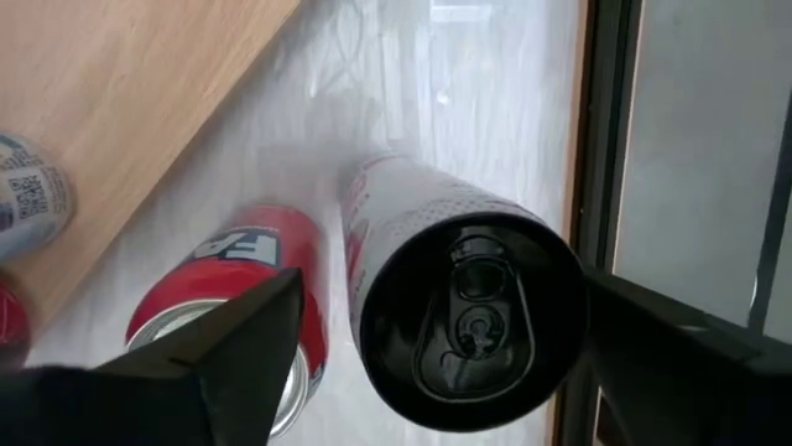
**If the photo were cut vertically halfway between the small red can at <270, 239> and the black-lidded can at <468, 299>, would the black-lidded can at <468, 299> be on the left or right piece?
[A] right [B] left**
[A] right

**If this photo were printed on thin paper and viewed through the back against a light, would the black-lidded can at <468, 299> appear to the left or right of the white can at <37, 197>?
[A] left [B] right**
[A] left

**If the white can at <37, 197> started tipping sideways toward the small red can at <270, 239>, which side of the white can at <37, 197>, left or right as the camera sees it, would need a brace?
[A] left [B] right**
[B] right

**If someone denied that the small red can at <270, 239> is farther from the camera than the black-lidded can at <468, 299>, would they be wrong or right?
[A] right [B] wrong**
[B] wrong

